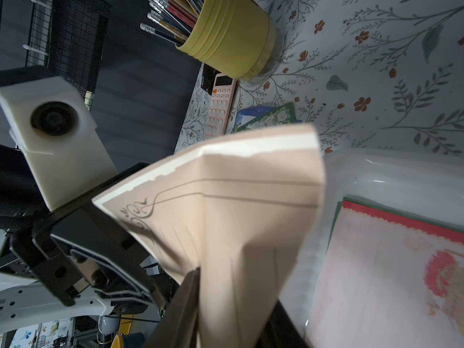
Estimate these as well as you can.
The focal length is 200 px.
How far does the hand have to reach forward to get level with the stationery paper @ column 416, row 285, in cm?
4.6 centimeters
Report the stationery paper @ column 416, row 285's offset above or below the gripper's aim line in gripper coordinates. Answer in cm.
down by 6.7 centimeters
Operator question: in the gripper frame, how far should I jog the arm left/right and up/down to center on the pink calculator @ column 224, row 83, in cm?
left by 0.9 centimeters, then up by 5.5 centimeters
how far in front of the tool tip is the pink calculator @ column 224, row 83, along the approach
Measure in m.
0.416 meters
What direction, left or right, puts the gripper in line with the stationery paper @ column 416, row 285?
right
